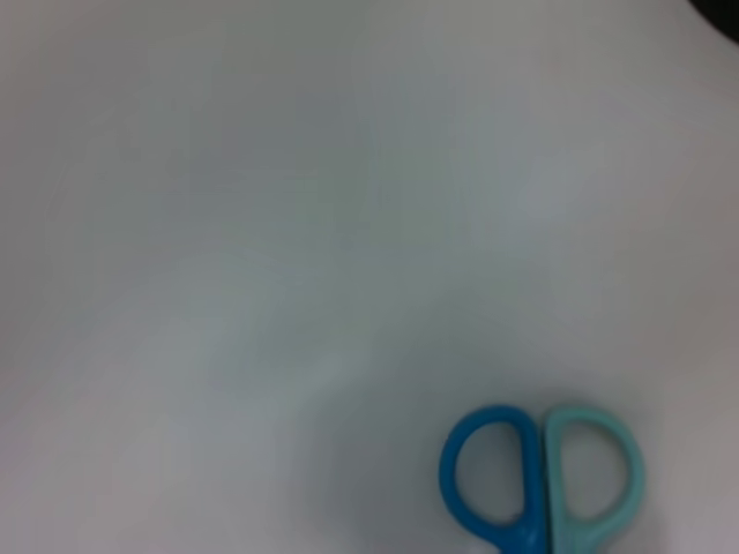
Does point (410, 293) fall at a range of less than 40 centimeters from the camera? yes
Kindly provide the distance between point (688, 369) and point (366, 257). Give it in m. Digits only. 0.092
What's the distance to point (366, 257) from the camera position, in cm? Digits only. 19.7
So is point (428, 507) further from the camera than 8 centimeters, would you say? yes
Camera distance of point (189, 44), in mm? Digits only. 206
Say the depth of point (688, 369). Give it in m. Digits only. 0.190
